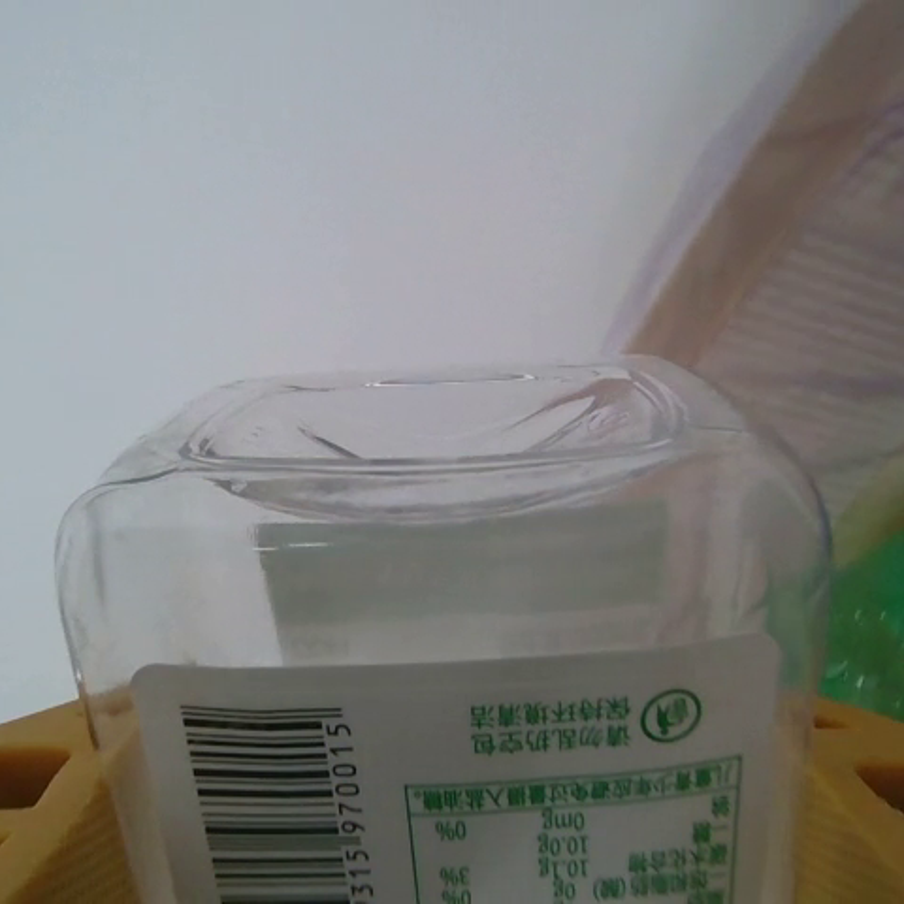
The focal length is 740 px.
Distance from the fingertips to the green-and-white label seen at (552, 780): 3.1 cm.
